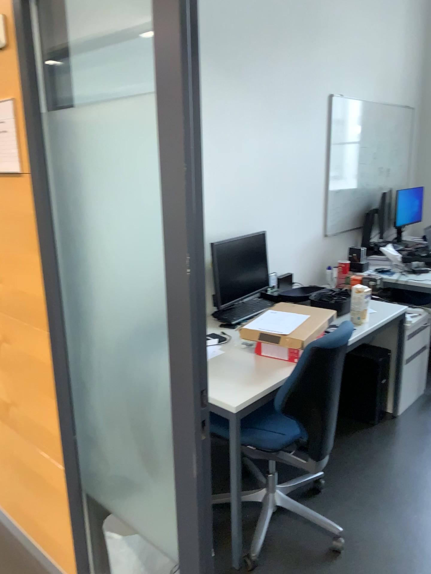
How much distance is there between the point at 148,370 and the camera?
115 centimetres

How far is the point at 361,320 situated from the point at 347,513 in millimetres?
891

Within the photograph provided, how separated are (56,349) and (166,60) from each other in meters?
0.96

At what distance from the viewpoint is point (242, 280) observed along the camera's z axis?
2.72 m

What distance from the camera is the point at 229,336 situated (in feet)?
7.36

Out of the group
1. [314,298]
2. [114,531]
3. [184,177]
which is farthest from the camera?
[314,298]

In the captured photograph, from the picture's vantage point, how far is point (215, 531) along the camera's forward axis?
6.75ft

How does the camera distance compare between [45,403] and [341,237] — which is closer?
[45,403]

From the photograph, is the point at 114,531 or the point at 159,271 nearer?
the point at 159,271

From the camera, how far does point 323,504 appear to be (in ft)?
7.40

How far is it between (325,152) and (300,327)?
6.08ft

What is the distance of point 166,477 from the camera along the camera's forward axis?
48.1 inches

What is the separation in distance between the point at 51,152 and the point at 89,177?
225 mm

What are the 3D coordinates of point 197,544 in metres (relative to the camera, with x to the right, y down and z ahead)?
(-0.05, 0.72, 1.29)

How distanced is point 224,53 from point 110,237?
1770 mm

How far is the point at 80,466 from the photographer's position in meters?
1.64

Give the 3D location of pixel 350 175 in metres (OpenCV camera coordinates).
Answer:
(1.08, -0.84, 3.80)

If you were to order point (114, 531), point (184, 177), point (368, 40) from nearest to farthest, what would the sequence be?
1. point (184, 177)
2. point (114, 531)
3. point (368, 40)

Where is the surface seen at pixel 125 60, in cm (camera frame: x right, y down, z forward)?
(-39, -97, 211)

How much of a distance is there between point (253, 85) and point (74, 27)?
1245 millimetres

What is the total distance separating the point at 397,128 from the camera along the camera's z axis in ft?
13.9

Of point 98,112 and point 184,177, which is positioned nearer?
point 184,177

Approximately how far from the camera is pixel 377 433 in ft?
9.41
